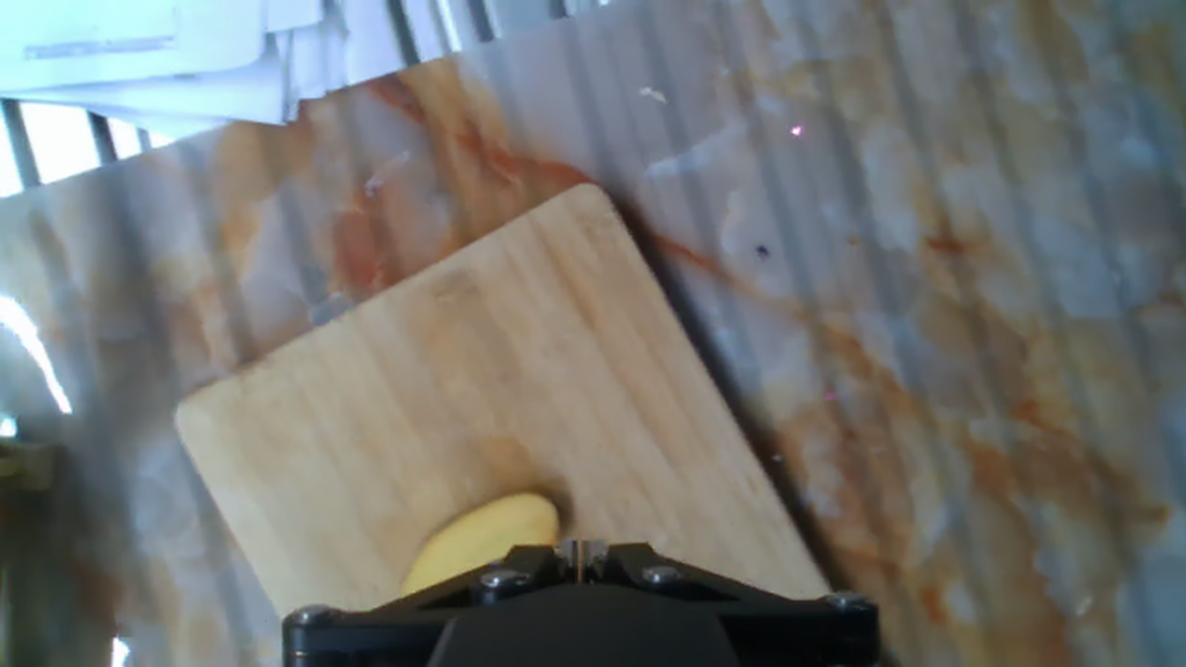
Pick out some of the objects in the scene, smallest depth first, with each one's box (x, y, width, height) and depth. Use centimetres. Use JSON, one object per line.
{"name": "yellow potato", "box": [402, 493, 158, 102], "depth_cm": 38.7}
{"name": "wooden cutting board", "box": [178, 185, 647, 428], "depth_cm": 40.5}
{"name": "white paper sheet", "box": [0, 0, 265, 91], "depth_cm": 41.4}
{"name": "white paper sheet", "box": [6, 35, 279, 89], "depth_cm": 41.9}
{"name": "white paper sheet", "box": [289, 24, 39, 76], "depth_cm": 42.2}
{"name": "white paper sheet", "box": [341, 0, 65, 83], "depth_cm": 42.5}

